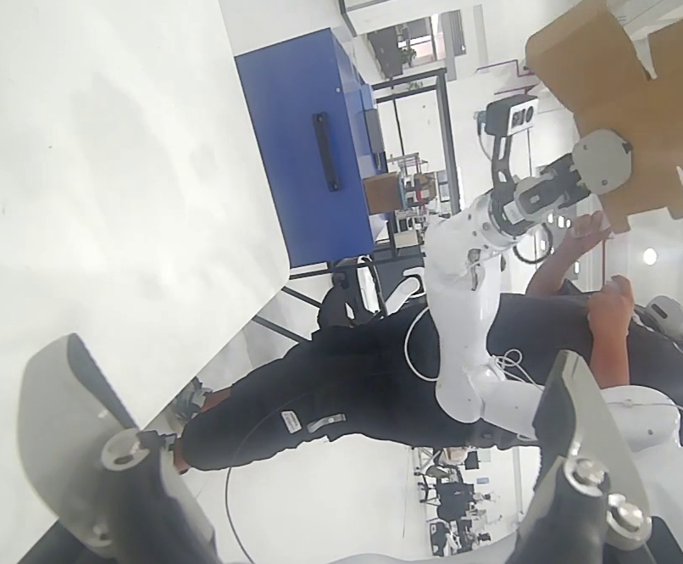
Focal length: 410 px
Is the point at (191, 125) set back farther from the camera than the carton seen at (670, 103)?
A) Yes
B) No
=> A) Yes
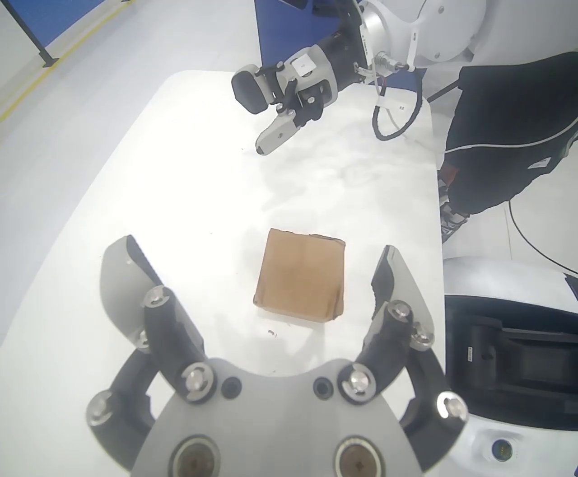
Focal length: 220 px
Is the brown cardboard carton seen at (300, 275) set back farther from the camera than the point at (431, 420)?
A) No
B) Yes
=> B) Yes
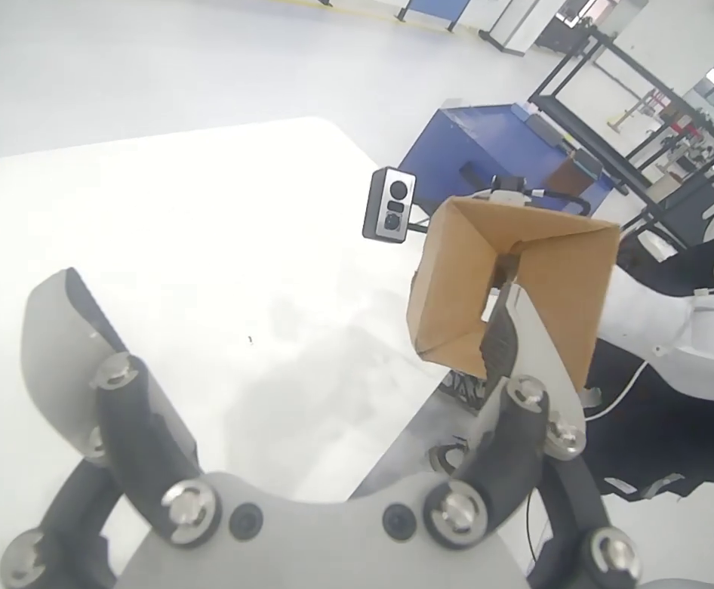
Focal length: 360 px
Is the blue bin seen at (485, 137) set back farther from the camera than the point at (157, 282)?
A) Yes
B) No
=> A) Yes
